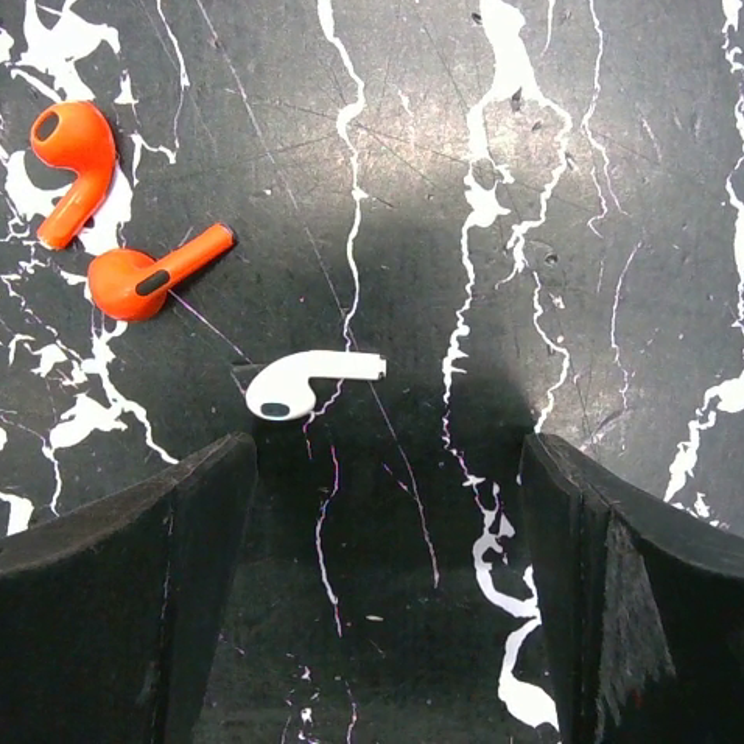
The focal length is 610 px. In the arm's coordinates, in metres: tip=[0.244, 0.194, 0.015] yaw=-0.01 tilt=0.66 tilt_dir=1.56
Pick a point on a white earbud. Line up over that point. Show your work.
White earbud: at (280, 394)
Going straight down, the gripper lands at: (388, 438)
Error right in the image ≈ -0.026 m
Error up in the image ≈ 0.012 m
Image right, in the arm's axes = (cos(yaw), sin(yaw)) = (cos(-0.01), sin(-0.01)) = (1.000, -0.010)
Image up, in the arm's axes = (-sin(yaw), cos(yaw)) = (0.010, 1.000)
Move = error right × image right + error up × image up = -0.026 × (1.000, -0.010) + 0.012 × (0.010, 1.000) = (-0.026, 0.012) m
New position = tip + move = (0.244, 0.194) + (-0.026, 0.012) = (0.218, 0.206) m
Length of the move = √((-0.026)² + 0.012²) = 0.029 m
Lined up to begin with (within 0.02 m)? 0.029 ≥ 0.02, so no
